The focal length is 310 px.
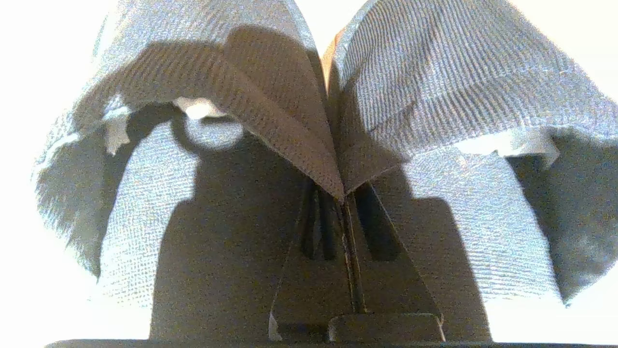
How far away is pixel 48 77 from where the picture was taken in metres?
0.226

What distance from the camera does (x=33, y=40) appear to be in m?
0.224

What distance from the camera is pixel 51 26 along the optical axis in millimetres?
224

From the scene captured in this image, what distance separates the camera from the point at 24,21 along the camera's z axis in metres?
0.222

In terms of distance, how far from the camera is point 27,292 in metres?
0.239
